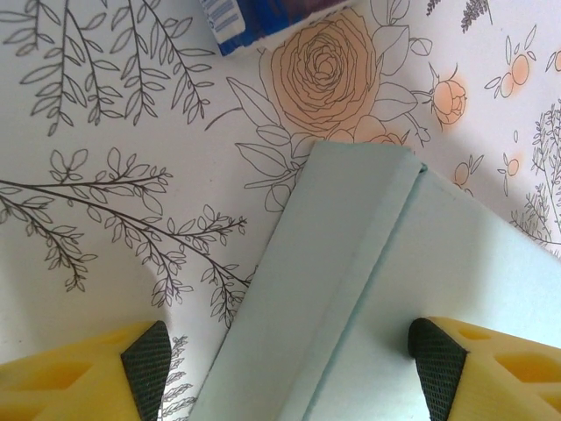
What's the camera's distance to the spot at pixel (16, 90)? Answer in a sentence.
Along the camera's viewing axis, the spot at pixel (16, 90) is 7.1 cm out.

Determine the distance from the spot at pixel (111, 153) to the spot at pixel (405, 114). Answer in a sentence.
The estimated distance from the spot at pixel (405, 114) to the spot at pixel (111, 153) is 9.6 cm.

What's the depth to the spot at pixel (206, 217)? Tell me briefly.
The spot at pixel (206, 217) sits 9.8 cm from the camera.

